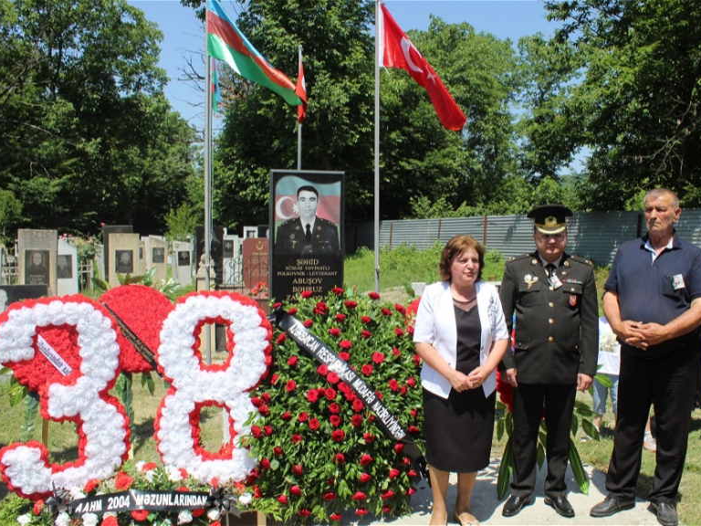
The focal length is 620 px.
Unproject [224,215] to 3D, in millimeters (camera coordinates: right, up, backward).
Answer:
(-6024, 2300, -29863)

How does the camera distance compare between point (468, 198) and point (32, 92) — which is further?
point (468, 198)

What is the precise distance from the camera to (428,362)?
345cm

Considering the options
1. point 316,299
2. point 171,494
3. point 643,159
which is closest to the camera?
point 171,494

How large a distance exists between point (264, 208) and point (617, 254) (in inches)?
998

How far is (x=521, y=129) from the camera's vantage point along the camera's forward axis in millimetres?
22170

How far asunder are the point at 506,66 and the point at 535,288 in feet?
135

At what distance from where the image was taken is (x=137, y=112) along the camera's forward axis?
33884 mm

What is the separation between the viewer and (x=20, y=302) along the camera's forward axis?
12.4 feet

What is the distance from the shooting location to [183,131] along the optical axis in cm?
5832

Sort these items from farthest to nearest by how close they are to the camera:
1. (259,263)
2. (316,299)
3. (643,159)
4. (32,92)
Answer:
(32,92) → (643,159) → (259,263) → (316,299)

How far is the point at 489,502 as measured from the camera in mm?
4069

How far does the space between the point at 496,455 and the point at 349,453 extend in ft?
6.18

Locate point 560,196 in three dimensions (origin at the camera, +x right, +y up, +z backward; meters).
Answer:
(8.40, 2.64, -24.94)

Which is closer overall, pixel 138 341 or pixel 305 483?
pixel 305 483

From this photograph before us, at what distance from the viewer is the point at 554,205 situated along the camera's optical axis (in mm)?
3769

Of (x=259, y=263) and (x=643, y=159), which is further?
(x=643, y=159)

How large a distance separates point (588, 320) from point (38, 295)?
5.66 m

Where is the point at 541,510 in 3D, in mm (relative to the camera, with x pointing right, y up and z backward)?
(1206, -1558, -3941)

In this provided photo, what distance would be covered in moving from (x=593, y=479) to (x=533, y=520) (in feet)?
2.99

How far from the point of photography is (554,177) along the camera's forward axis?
30136 millimetres

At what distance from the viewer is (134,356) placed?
4547 millimetres

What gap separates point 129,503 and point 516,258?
2.69 meters
